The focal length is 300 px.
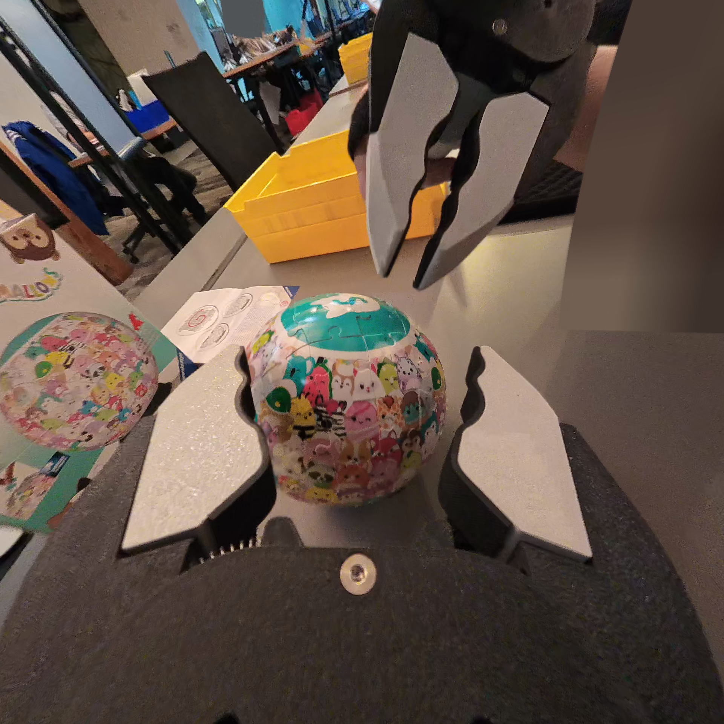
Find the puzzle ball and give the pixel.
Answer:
[348,399]

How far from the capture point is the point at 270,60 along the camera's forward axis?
3442 mm

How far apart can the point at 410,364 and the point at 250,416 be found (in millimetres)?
74

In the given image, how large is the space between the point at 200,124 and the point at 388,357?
143.1 centimetres

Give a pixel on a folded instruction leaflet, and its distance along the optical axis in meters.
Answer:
(219, 325), 0.414 meters

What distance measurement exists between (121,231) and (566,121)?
476.6 cm

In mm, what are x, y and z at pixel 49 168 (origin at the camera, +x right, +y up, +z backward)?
(-2292, 1416, -2226)

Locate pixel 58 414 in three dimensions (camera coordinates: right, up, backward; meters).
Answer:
(-0.241, -0.042, -0.241)

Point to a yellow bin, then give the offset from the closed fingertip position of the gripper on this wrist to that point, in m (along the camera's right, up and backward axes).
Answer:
(309,207), offset (-0.068, 0.195, -0.258)

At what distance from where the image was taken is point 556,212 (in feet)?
1.203

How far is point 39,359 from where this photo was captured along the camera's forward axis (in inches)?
9.11

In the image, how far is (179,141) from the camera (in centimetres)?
200.3

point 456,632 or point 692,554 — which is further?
point 692,554

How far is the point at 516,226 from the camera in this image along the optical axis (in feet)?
1.241

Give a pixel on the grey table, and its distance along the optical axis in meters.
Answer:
(509,298), 0.303 meters

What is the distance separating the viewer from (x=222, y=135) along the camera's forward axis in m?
1.177

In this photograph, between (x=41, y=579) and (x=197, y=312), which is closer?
(x=41, y=579)

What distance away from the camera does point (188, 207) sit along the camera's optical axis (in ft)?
8.881

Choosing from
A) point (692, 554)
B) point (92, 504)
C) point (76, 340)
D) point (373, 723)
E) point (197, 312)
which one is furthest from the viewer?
point (197, 312)

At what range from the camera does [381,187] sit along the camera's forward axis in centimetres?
12.6
